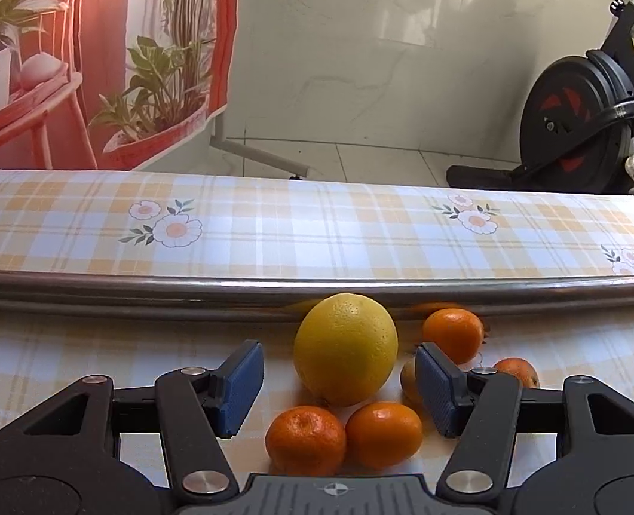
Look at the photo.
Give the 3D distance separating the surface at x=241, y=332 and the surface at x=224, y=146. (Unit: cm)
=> 101.7 centimeters.
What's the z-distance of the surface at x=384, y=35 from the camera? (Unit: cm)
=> 120.3 centimeters.
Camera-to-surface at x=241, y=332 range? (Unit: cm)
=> 27.3 centimeters.
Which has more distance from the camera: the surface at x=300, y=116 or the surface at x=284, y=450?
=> The surface at x=300, y=116.
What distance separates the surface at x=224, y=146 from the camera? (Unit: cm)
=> 120.4 centimeters.
